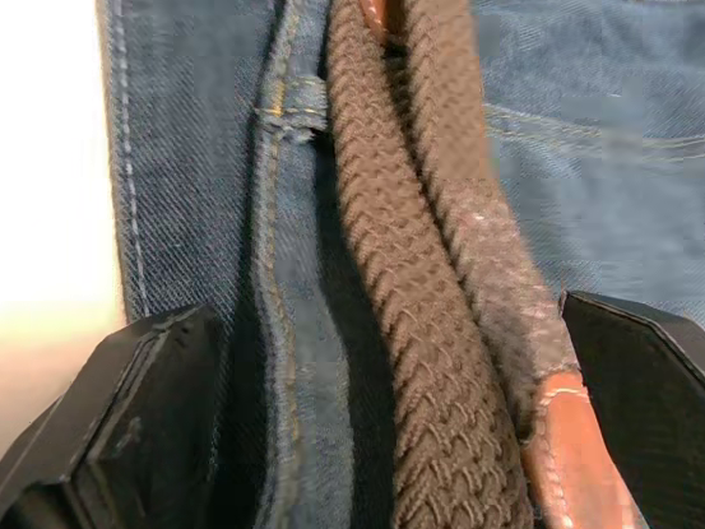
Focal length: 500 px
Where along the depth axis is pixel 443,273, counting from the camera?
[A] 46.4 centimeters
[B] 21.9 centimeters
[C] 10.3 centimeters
C
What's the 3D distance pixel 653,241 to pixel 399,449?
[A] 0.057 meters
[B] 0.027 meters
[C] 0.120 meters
C
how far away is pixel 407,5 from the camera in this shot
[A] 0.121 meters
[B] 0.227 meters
A
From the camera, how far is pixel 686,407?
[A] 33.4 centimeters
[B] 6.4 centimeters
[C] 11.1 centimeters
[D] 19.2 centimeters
B
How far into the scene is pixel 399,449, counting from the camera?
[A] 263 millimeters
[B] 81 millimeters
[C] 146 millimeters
B
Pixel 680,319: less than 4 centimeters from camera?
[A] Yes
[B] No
B
